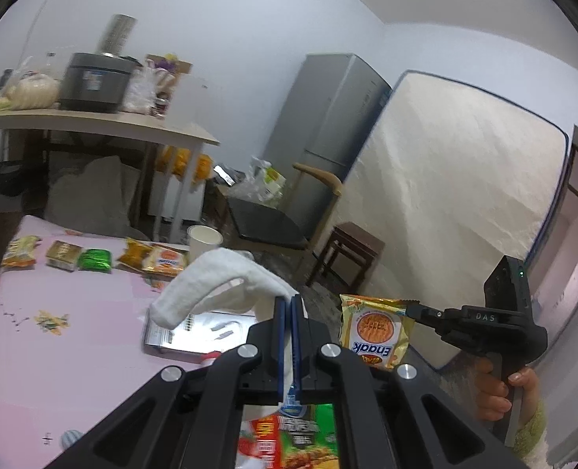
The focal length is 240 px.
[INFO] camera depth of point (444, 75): 139.1 cm
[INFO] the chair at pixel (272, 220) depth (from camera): 114.0 cm
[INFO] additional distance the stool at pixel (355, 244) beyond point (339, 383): 127.9 cm
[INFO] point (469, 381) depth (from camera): 117.6 cm
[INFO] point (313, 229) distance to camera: 210.5 cm
